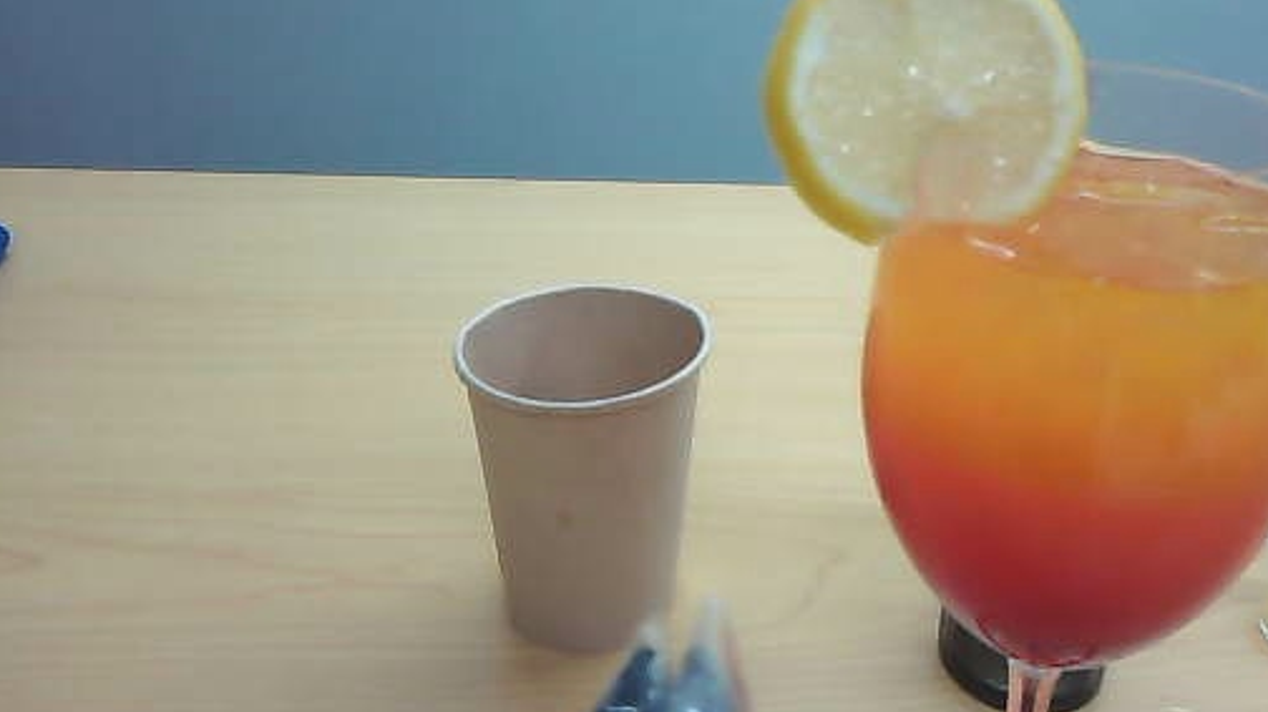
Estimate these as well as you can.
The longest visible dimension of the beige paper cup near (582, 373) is 0.111 m.
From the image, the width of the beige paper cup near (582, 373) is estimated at 0.061 m.
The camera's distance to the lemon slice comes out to 0.182 m.
